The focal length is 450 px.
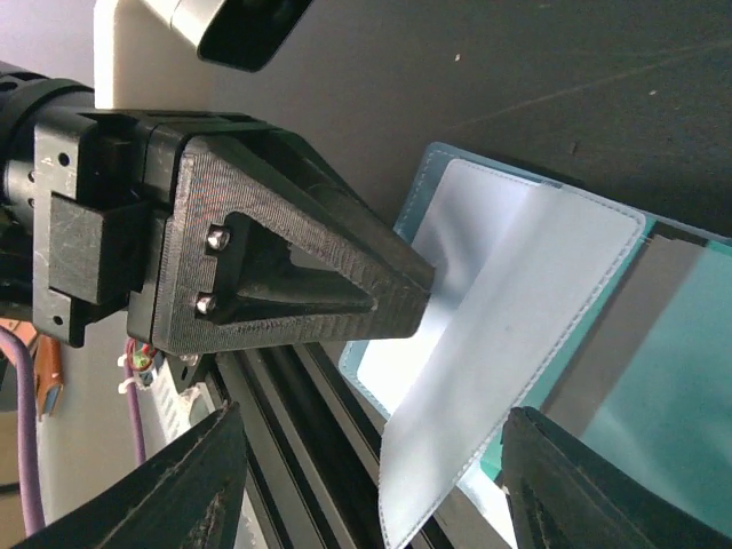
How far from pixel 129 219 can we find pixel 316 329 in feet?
0.19

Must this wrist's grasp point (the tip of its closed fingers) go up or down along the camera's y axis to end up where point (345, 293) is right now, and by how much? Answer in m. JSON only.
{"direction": "up", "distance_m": 0.028}

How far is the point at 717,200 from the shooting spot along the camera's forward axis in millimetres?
111

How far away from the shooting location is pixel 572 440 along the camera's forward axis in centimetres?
7.4

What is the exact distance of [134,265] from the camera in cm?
12.4

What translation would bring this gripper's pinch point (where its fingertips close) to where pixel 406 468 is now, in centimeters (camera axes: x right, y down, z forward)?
(1.1, 2.7, 4.5)

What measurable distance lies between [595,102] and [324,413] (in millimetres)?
165

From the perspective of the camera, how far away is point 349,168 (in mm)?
218

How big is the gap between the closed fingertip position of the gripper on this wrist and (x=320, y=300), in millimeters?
55

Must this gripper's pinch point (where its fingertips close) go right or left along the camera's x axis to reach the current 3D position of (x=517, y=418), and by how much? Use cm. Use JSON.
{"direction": "right", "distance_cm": 2.7}

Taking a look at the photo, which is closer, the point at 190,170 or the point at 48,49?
the point at 190,170

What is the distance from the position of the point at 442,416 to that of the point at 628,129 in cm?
9.9

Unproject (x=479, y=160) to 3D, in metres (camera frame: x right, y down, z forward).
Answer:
(0.043, -0.042, 0.161)

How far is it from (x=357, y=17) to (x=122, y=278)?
0.18 m

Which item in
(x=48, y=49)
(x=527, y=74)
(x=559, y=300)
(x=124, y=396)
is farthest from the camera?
(x=48, y=49)

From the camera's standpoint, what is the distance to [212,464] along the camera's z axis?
7.6 centimetres

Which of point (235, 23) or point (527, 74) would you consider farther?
point (527, 74)

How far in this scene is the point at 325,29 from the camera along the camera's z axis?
0.25 m

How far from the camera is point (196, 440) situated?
7.5 centimetres

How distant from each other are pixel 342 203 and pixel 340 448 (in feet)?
0.36

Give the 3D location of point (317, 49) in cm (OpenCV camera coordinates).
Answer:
(-2.5, -12.9, 25.4)

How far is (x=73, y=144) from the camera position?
0.10m

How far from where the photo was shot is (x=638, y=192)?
0.12 metres

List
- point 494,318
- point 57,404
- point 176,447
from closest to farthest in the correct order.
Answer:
point 176,447 → point 494,318 → point 57,404

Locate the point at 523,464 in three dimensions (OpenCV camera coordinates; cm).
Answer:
(3.0, 3.5, 8.3)

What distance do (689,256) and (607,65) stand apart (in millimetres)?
66
